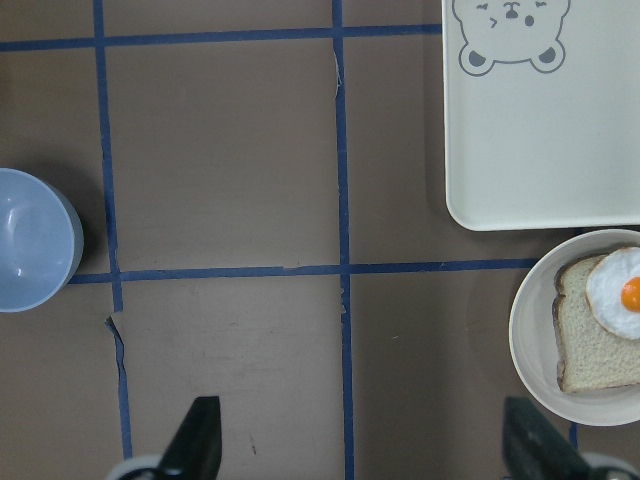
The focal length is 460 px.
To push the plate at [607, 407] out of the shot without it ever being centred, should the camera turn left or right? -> left
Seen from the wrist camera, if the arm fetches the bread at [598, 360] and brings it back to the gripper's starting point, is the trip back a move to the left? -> yes
